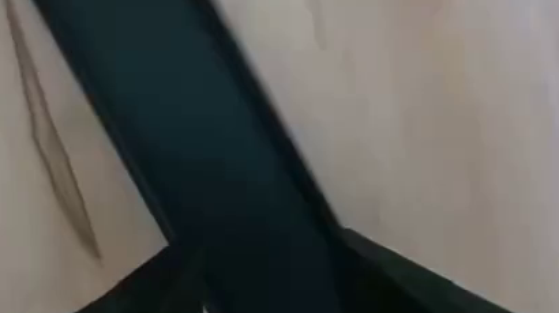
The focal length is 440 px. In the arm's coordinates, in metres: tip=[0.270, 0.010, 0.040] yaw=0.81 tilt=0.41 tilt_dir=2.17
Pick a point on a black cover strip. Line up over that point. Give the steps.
Black cover strip: at (235, 203)
Where the gripper would land: (248, 226)
Error right in the image ≈ -0.005 m
Error up in the image ≈ 0.008 m
Image right, in the arm's axes = (cos(yaw), sin(yaw)) = (cos(0.81), sin(0.81)) = (0.689, 0.724)
Image up, in the arm's axes = (-sin(yaw), cos(yaw)) = (-0.724, 0.689)
Move = error right × image right + error up × image up = -0.005 × (0.689, 0.724) + 0.008 × (-0.724, 0.689) = (-0.009, 0.002) m
Goal = tip + move = (0.270, 0.010) + (-0.009, 0.002) = (0.261, 0.012) m
Distance to move = √((-0.009)² + 0.002²) = 0.009 m
Already lined up (within 0.02 m)? 0.009 < 0.02, so yes
